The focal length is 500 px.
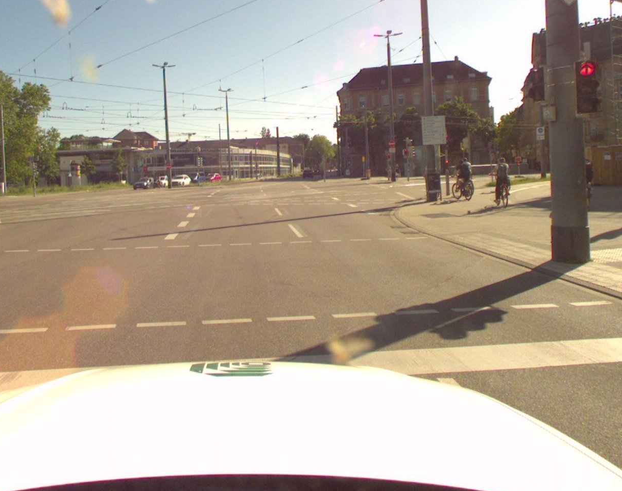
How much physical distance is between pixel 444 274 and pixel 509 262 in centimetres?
177

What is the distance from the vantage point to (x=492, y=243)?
434 inches

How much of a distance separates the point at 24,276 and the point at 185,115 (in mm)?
26566

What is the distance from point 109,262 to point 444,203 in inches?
611

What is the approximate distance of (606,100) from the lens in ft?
110

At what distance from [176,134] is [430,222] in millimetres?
42897

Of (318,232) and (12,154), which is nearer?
(318,232)

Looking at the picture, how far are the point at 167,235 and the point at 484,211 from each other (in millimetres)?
10226

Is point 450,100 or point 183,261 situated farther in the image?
point 450,100

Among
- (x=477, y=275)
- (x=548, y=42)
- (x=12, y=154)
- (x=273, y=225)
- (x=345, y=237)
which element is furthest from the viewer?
(x=12, y=154)

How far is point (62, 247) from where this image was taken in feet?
34.4

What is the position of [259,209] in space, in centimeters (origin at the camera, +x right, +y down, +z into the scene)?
(-222, -146, 2027)

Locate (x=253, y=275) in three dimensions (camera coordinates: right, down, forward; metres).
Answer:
(-0.90, 0.44, 7.48)

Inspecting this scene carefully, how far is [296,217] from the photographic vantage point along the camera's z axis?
56.1ft

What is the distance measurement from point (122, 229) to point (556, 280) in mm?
11122

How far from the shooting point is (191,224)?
49.7 feet

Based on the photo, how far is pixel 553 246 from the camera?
29.7 ft

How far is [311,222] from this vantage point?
51.5 feet

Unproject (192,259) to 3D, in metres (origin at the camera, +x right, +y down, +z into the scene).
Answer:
(-2.24, 0.27, 9.13)

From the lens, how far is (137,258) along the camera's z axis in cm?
910

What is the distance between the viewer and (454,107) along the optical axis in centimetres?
7819

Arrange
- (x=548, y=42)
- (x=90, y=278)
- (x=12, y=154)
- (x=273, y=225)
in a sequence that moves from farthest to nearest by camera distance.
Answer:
(x=12, y=154) → (x=273, y=225) → (x=548, y=42) → (x=90, y=278)

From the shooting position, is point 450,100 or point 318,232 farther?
point 450,100
